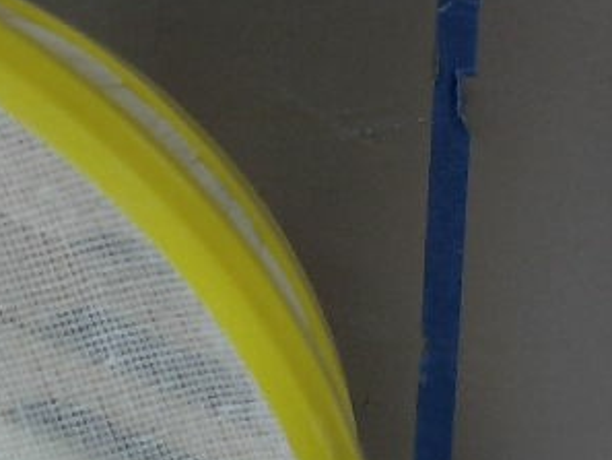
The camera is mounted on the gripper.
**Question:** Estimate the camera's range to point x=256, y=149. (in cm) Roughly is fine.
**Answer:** 25

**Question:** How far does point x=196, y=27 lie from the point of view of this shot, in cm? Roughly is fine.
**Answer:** 25

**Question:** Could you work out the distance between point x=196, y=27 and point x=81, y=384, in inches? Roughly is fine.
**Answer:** 5

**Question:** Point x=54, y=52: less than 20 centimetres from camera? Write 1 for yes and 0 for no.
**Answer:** 1

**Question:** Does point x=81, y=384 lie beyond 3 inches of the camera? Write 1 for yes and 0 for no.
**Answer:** 1

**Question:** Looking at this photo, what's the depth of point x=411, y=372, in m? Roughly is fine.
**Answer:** 0.25

